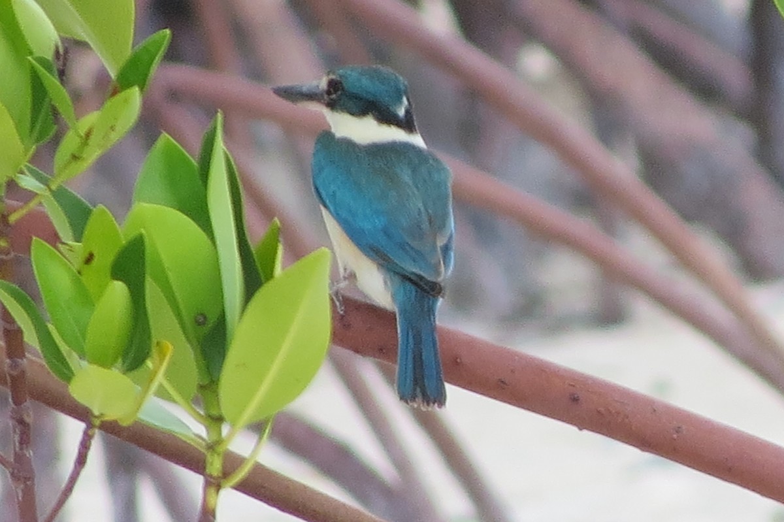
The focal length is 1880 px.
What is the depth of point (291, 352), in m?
0.874
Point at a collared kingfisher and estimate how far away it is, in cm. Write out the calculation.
Location: (384, 209)
Edges: (346, 68), (436, 404)
Size in the image = √((436 − 346)² + (404 − 68)²) = 348 px
Physical size ≈ 24.5 cm
Depth = focal length × physical size / size in the image = 1880 × 24.5 / 348 = 132.4 cm
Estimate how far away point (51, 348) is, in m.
0.883
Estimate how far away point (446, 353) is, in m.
1.097
